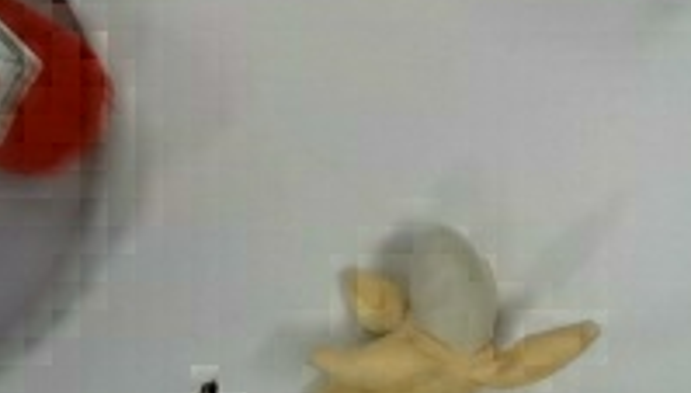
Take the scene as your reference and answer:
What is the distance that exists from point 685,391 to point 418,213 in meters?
0.148

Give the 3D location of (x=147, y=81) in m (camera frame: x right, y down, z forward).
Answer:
(-0.091, -0.053, 0.489)

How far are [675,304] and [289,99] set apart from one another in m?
0.203

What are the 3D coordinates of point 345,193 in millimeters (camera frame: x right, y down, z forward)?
(0, -2, 492)

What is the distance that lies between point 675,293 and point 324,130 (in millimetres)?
180

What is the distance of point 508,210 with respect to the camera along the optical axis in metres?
0.502

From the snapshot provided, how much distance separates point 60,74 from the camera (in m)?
0.441

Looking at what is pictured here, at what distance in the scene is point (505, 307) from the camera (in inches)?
19.69

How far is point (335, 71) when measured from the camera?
0.496 m

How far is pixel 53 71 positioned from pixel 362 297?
0.166 m

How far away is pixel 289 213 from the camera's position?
1.608ft

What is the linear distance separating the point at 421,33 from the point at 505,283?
122 millimetres

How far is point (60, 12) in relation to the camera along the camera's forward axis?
1.534ft

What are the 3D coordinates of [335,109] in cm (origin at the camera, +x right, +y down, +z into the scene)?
(-0.5, -4.0, 49.5)

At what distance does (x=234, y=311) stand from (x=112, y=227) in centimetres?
6.7

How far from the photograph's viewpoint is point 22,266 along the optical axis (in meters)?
0.476

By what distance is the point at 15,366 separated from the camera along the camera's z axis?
1.563 feet

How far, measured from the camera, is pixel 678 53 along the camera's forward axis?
20.35 inches
